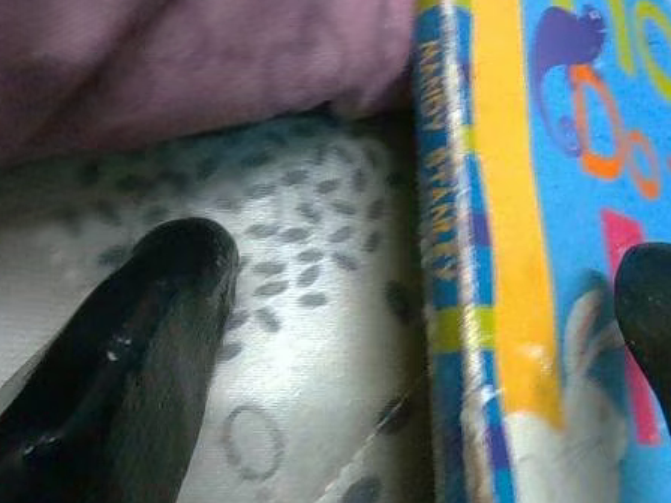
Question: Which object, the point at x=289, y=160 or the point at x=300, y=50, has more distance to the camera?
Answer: The point at x=289, y=160 is deeper.

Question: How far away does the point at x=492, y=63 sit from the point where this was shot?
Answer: Roughly 10.6 cm.

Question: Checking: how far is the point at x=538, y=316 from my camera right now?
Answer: I'd estimate 9.8 cm.

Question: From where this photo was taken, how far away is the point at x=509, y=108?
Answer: I'd say 10.7 cm.

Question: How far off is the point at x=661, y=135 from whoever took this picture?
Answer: Somewhere near 14.8 cm.

